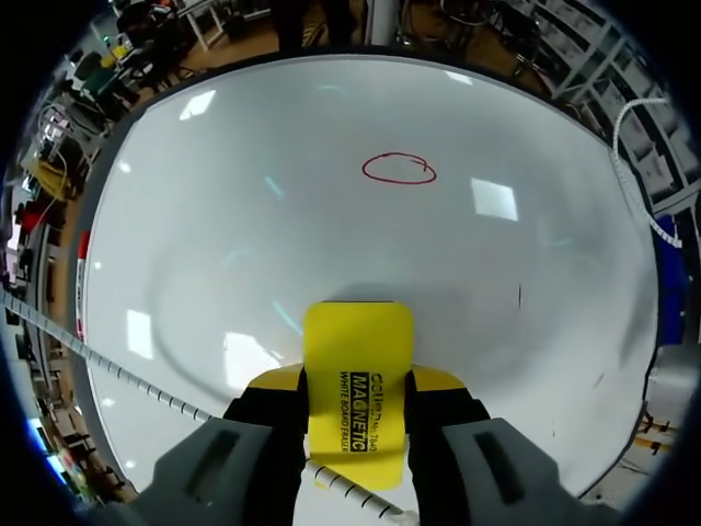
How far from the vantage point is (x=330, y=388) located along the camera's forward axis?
88 mm

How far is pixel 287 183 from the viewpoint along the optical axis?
13.9cm

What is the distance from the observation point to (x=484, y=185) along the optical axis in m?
0.138

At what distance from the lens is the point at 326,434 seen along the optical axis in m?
0.085

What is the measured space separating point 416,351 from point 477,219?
0.091 m

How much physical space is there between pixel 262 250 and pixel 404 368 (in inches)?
4.05

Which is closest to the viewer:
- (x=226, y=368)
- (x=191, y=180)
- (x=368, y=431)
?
(x=368, y=431)

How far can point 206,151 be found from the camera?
0.482ft

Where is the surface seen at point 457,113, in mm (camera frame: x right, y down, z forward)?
(86, -131, 150)

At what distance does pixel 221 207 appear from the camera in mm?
137

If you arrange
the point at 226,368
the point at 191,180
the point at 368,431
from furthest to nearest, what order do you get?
the point at 191,180 > the point at 226,368 > the point at 368,431

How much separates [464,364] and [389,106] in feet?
0.631

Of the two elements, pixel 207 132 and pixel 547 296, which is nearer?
pixel 547 296

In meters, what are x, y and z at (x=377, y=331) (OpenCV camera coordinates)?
(0.009, 0.026, 0.094)

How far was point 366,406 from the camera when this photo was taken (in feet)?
0.284

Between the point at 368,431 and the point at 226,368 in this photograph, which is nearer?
the point at 368,431

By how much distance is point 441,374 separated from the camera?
8.6cm

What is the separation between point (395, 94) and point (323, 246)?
0.475 feet

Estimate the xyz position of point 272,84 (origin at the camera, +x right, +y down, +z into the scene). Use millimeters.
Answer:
(-81, -176, 159)

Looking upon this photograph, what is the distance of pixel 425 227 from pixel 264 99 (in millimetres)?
180

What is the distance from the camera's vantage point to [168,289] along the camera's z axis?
128mm

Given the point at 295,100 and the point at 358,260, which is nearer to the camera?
the point at 358,260

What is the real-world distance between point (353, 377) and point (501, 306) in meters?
0.102
